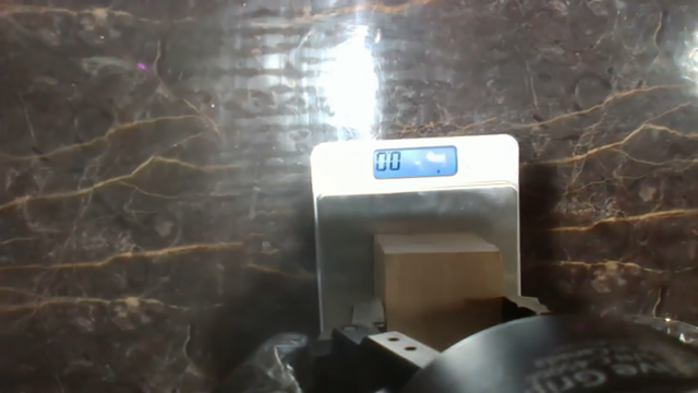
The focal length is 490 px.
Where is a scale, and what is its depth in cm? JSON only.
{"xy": [428, 185], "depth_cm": 25.2}
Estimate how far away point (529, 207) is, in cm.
26.5
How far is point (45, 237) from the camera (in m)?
0.255
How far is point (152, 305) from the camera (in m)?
0.261
